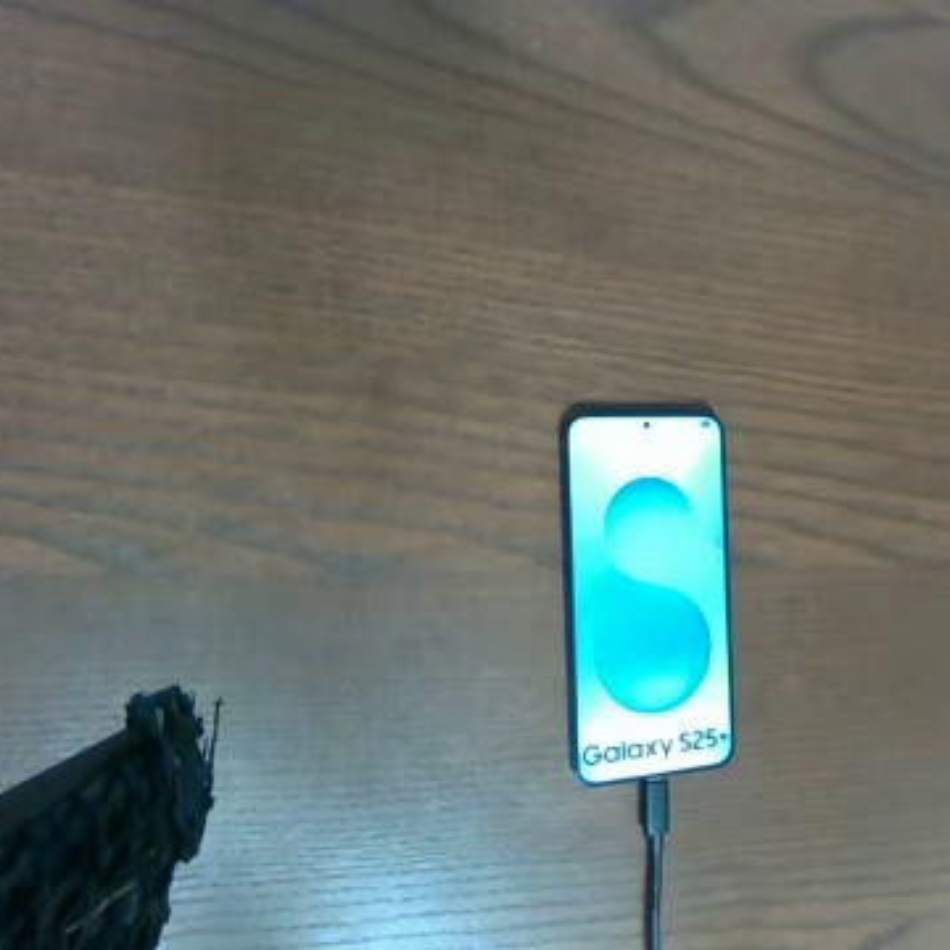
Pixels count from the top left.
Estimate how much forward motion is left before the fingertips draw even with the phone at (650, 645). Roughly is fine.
23 cm
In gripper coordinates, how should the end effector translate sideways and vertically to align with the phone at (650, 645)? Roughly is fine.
2 cm right and 16 cm down
